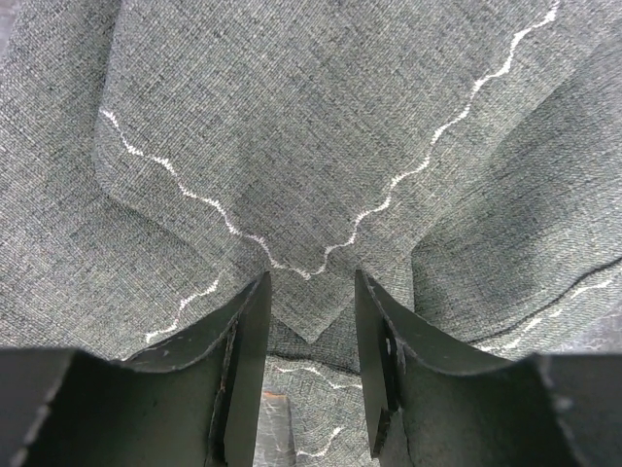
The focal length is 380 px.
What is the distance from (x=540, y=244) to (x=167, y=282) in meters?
0.161

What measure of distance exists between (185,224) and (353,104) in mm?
84

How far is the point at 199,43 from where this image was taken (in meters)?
0.132

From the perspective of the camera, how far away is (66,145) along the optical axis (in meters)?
0.153

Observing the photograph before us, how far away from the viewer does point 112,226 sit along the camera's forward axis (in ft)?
0.530

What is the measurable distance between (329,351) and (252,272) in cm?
5.4

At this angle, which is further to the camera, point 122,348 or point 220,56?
point 122,348

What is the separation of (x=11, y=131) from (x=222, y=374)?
144mm

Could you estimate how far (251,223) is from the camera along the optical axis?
16.0cm

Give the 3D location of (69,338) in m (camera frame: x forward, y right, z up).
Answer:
(0.172, -0.112, -0.047)

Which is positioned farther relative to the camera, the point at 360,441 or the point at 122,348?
the point at 360,441

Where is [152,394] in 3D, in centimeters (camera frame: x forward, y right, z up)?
(4.8, -2.1, -2.0)

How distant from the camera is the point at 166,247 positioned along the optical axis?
16.5 centimetres

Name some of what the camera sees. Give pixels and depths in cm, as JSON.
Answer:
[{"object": "napkin", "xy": [311, 315], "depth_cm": 17.4}]

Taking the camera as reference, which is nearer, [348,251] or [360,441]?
[348,251]

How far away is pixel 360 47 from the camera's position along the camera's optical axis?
0.440 feet

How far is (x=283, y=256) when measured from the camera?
0.160 m

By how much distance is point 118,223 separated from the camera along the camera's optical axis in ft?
0.529
